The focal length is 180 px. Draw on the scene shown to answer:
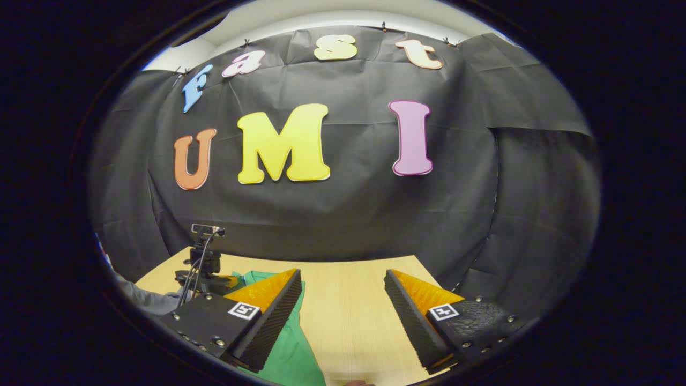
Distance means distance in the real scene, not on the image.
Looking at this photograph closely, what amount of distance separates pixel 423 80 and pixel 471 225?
2.470 feet

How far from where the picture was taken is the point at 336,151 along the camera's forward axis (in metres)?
0.566

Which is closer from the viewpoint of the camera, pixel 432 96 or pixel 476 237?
pixel 432 96

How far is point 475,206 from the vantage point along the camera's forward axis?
1.927 ft

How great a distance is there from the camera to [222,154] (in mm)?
554

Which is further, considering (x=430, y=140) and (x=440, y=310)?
(x=430, y=140)

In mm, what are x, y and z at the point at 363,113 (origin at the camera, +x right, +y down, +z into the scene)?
(69, -344, 550)

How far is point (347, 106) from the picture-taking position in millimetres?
547

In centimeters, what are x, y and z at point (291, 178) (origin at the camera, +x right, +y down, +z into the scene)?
(-18.0, -7.5, 57.5)

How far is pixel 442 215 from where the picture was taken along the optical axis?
1.996ft

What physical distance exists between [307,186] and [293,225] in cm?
16.8

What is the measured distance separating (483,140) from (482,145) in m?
0.029

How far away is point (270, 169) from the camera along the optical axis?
1.867 ft

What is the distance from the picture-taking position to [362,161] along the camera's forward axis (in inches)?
22.42

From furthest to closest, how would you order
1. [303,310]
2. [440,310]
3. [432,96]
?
[432,96]
[303,310]
[440,310]

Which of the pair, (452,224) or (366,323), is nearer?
(366,323)

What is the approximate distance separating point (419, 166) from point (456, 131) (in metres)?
0.264

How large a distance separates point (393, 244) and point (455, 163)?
1.459 ft

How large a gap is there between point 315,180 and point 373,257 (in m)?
0.405

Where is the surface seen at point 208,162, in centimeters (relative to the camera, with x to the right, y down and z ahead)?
(-57.6, -17.2, 55.3)

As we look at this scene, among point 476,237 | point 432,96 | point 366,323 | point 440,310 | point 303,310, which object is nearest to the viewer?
point 440,310

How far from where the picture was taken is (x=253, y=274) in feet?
1.653

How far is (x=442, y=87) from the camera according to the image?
51.2 centimetres
